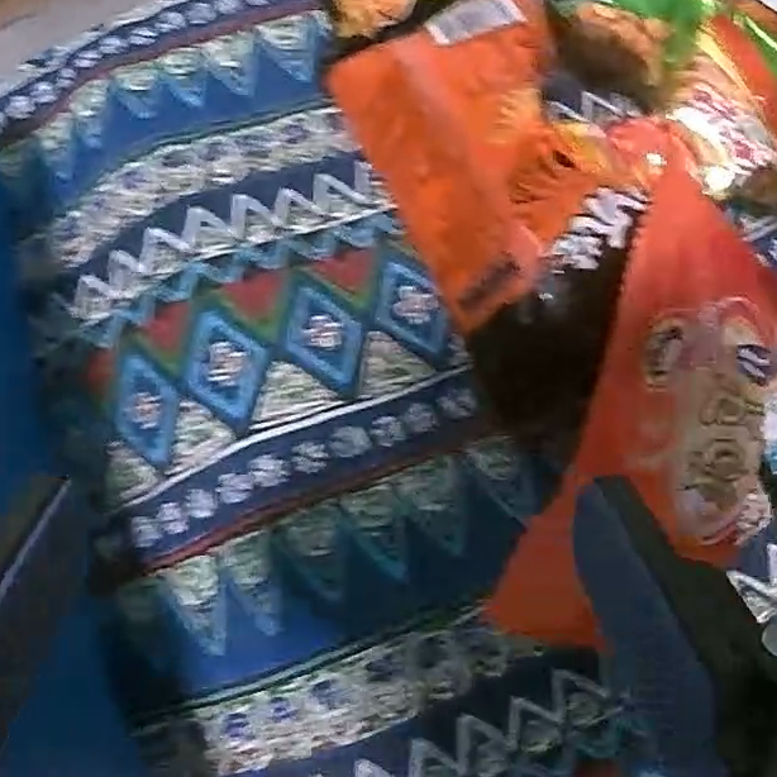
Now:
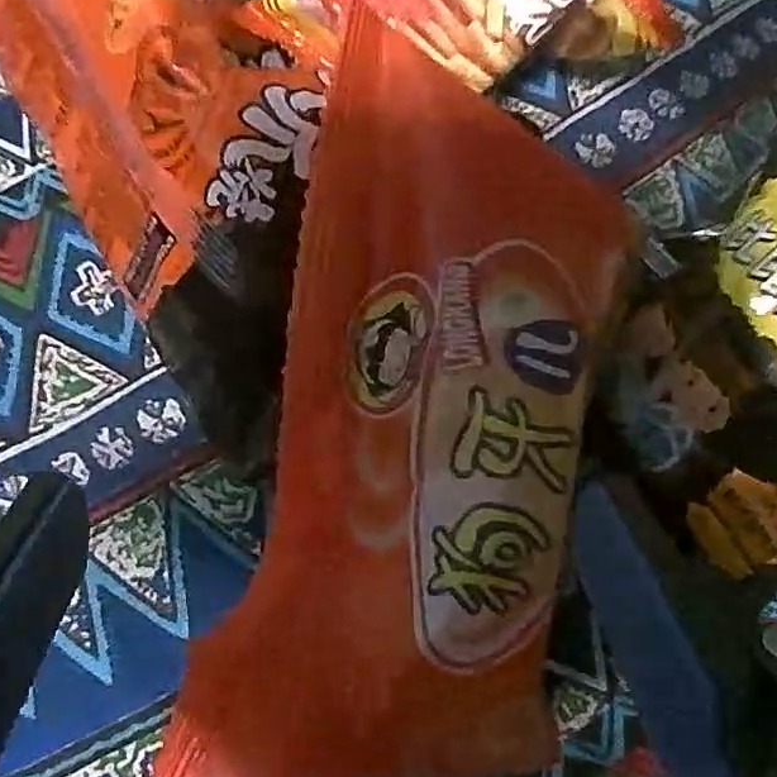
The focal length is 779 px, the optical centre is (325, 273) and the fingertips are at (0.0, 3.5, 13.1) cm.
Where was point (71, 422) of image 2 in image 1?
[392, 395]
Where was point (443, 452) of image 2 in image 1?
[696, 411]
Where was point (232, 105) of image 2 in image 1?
[573, 194]
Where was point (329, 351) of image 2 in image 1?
[632, 347]
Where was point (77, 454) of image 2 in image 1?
[395, 419]
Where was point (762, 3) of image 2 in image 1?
out of view
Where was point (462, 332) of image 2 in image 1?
[711, 343]
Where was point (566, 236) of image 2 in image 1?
[763, 303]
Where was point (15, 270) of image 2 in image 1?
[352, 281]
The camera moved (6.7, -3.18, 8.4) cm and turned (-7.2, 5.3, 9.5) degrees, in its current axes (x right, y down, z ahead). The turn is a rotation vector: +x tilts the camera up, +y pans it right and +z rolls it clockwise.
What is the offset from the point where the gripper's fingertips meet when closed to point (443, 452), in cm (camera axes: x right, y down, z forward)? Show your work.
In image 1: (696, 411)
Lens distortion: large, but it has little effect on this depth
With the camera's turn undone = (696, 411) rotated by (7.2, -5.3, -9.5) degrees = (617, 255)
Disparity in y = 255 - 452 = -197 px
Pixels from centre = 255 - 273 = -18 px
Depth = (focal length * move down - pixels from centre * move ahead) / disparity = (779 * (-3.18) - (-18) * 8.4) / (-197) = (-2477.22 - (-151.2)) / (-197) = -2326.02 / (-197) = 11.8 cm
Right of the camera = (x - centre x) * depth / focal length = (443 - 325) * 11.8 / 779 = 1.8 cm
Down from the camera = (y - centre y) * depth / focal length = (452 - 273) * 11.8 / 779 = 2.7 cm
Offset = (right, down, depth) - fingertips = (1.8, 2.7, 11.8) - (0.0, 3.5, 13.1) = (1.8, -0.8, -1.3) cm
Between the fingers? maybe
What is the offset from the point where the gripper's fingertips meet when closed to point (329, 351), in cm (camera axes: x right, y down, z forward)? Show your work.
In image 1: (632, 347)
Lens distortion: too large to triangulate
Depth ~ 13.1 cm
Right of the camera = (x - centre x) * depth / focal length = (329 - 325) * 13.1 / 779 = 0.1 cm
Down from the camera = (y - centre y) * depth / focal length = (351 - 273) * 13.1 / 779 = 1.3 cm
Offset = (right, down, depth) - fingertips = (0.1, 1.3, 13.1) - (0.0, 3.5, 13.1) = (0.1, -2.2, 0.0) cm
Between the fingers? no
